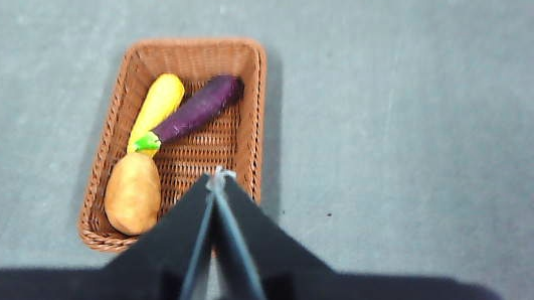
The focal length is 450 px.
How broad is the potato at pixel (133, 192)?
2.2 inches
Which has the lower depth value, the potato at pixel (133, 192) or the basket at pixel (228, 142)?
The potato
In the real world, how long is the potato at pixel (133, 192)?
3.3 inches
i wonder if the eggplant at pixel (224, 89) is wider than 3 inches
Nope
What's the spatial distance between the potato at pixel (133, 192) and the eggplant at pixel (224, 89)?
7.0 inches
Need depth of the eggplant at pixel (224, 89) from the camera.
22.8 inches
